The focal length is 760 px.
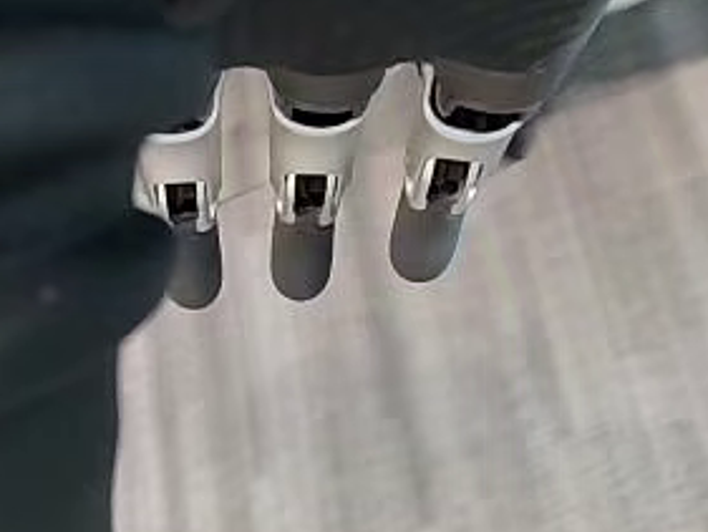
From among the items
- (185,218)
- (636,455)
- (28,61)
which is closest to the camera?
(28,61)

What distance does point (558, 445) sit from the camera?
2.050ft

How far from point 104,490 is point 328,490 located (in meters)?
0.67

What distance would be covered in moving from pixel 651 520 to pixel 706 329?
0.15 metres

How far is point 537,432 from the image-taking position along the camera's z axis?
0.63 metres

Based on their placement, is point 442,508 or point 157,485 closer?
point 442,508

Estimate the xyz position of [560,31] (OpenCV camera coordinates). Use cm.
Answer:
(2.2, -2.5, 8.9)

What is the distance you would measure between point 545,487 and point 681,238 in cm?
22.1

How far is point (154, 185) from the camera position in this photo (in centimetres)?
12.4

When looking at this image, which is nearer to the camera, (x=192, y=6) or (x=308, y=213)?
(x=192, y=6)

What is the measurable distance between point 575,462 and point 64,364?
609mm

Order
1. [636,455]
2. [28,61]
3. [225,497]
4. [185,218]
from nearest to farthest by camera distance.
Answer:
[28,61], [185,218], [636,455], [225,497]

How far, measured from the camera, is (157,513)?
31.33 inches

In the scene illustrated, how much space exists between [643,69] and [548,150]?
0.311 ft

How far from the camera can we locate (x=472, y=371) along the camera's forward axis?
0.67 metres

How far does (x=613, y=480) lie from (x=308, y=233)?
0.51m

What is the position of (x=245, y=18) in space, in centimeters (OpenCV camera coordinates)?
(-1.0, -2.3, 7.2)

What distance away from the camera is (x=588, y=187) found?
669 millimetres

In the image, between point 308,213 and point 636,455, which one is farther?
point 636,455

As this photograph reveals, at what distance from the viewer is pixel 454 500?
0.65 metres

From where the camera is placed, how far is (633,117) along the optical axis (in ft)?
2.19

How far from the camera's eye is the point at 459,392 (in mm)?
673

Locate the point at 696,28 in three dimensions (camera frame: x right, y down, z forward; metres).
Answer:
(0.270, -0.187, 0.665)
